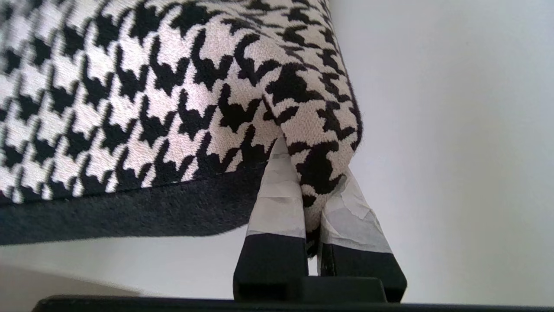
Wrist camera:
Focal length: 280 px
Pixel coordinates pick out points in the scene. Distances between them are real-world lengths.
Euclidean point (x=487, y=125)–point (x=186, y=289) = 253 mm
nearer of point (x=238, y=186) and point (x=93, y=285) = point (x=238, y=186)
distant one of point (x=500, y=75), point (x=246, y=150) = point (x=500, y=75)
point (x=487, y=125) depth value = 196 mm
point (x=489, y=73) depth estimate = 205 mm
